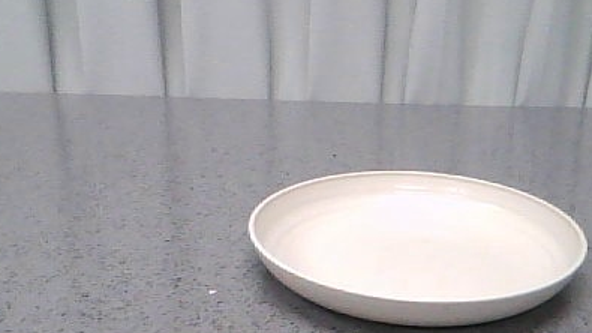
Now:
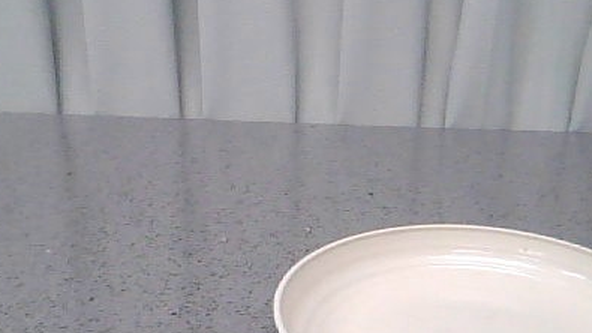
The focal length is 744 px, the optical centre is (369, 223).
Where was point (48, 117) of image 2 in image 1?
[45, 96]
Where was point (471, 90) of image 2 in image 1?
[427, 70]
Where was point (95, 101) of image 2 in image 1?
[87, 82]
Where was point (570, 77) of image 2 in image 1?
[514, 58]
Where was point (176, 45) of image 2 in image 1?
[160, 31]
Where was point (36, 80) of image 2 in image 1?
[33, 63]
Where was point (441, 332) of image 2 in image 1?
[384, 249]
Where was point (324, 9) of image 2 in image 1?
out of view
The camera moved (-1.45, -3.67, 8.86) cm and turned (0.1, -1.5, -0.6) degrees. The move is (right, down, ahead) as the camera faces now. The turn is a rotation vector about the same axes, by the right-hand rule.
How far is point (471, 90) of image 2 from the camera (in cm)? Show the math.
Same point in image 1: (427, 70)
Lens distortion: small
Without the rotation = (427, 70) rotated by (-0.1, 1.5, 0.6) degrees = (448, 72)
Shift in x = 448 - 471 = -23 px
Pixels from centre = 448 - 369 = 79 px
Depth = (focal length * move right - pixels from centre * move ahead) / shift = (744 * (-1.45) - 79 * 8.86) / (-23) = (-1078.8 - 699.94) / (-23) = -1778.74 / (-23) = 77.3 cm
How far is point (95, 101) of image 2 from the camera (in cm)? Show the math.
Same point in image 1: (87, 82)
Lens distortion: small
Without the rotation = (87, 82) rotated by (-0.1, 1.5, 0.6) degrees = (111, 82)
Shift in y = 82 - 101 = -19 px
Pixels from centre = 82 - 223 = -141 px
Depth = (focal length * move down - pixels from centre * move ahead) / shift = (744 * (-3.67) - (-141) * 8.86) / (-19) = (-2730.48 - (-1249.26)) / (-19) = -1481.22 / (-19) = 78.0 cm
